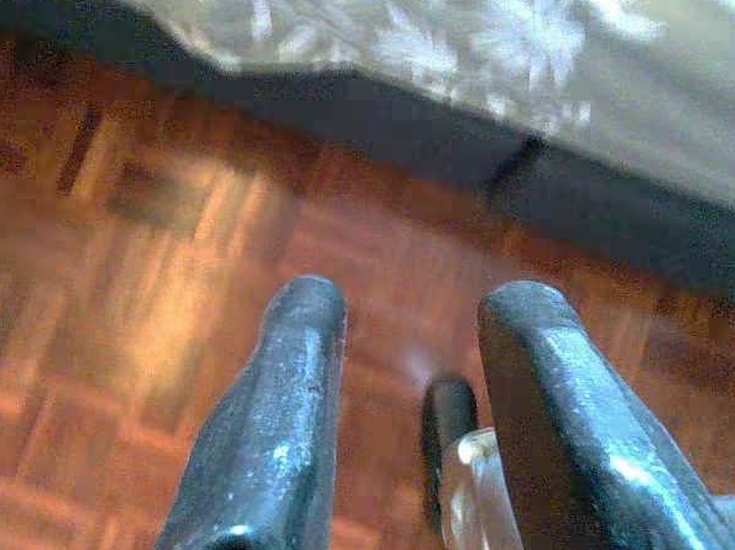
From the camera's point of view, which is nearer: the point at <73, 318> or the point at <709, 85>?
The point at <709, 85>.
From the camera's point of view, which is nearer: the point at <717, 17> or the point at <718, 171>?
The point at <717, 17>.
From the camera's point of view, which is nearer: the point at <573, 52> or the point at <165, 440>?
The point at <573, 52>.
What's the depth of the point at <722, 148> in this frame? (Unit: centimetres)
34.9 cm.
